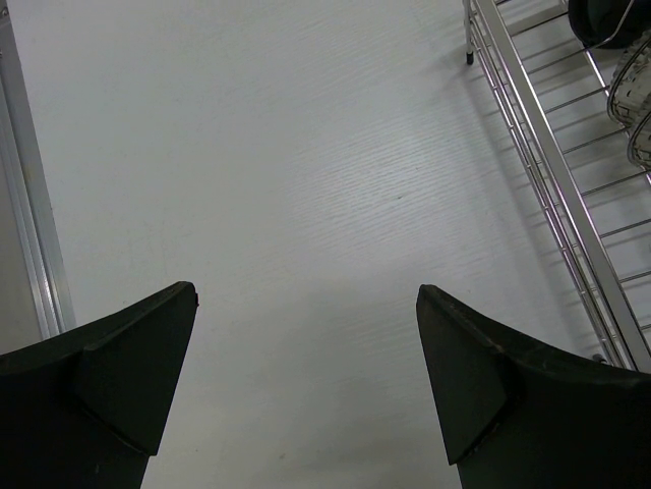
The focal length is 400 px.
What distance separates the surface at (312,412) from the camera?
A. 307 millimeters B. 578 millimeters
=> A
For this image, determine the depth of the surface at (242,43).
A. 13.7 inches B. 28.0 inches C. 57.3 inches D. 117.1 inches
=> A
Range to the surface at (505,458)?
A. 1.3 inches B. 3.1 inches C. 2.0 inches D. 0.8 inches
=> B
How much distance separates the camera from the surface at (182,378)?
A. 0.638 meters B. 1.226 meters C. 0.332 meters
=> C
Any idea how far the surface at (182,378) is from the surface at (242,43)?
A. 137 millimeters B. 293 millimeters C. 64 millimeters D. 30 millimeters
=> B
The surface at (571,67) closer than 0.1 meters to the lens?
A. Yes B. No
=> B
